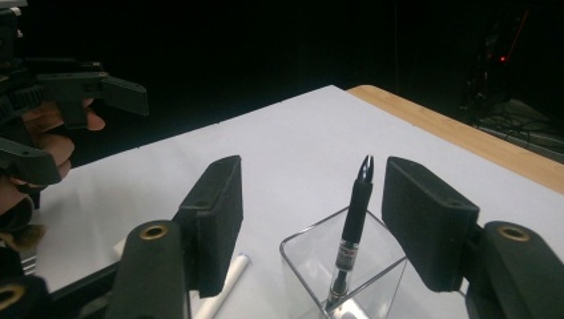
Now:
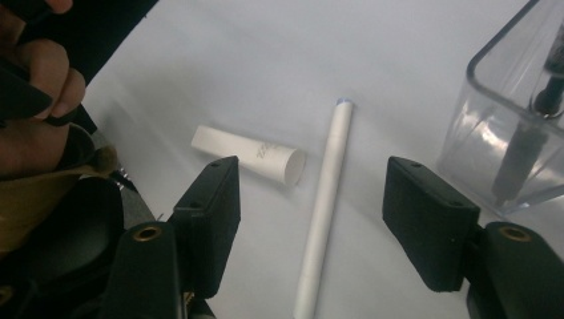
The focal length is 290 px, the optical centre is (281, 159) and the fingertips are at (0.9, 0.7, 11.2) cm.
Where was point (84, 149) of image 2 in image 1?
[18, 220]
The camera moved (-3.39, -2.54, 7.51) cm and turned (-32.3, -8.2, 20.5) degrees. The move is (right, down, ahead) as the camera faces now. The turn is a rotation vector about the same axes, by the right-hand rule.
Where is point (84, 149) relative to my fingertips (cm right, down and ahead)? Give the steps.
Same point in image 1: (18, 220)
Lens distortion: small, but the point shifts too little to triangulate reliably
Estimated depth: about 26.1 cm
Right of the camera: about -17.9 cm
Down from the camera: about -0.9 cm
From the fingertips = (right, down, depth) - fingertips = (-17.9, -0.9, 26.1) - (0.9, 0.7, 11.2) = (-18.8, -1.6, 14.9) cm
Is that point where the fingertips would close? no
